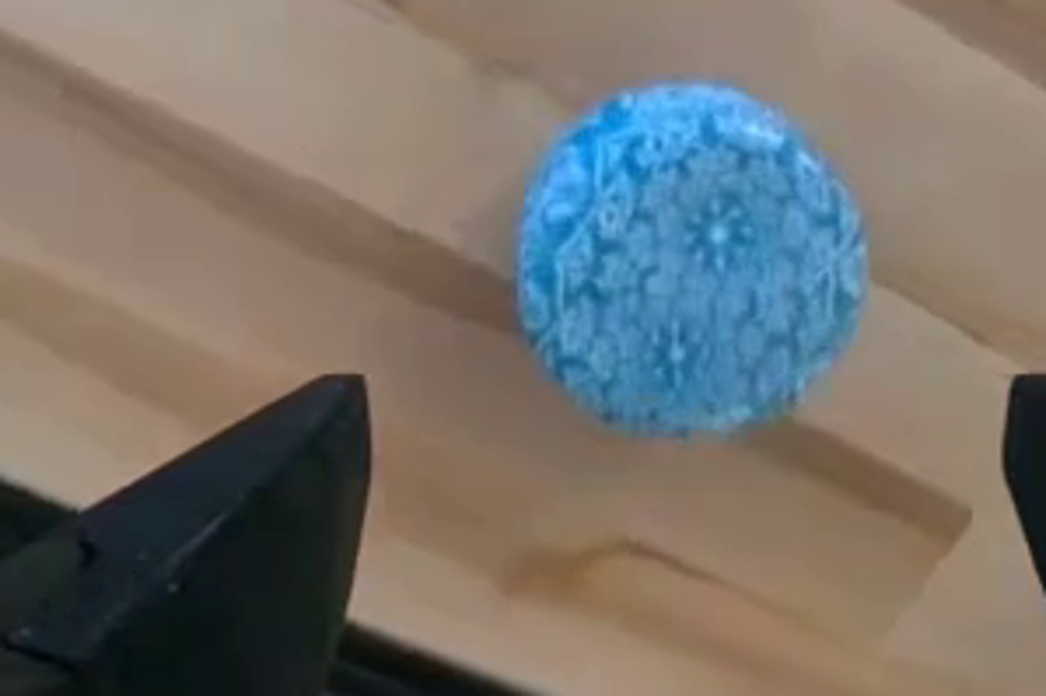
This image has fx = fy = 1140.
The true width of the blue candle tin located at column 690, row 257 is 2.5 in.
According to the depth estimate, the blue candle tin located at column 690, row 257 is 7.9 in from the camera.
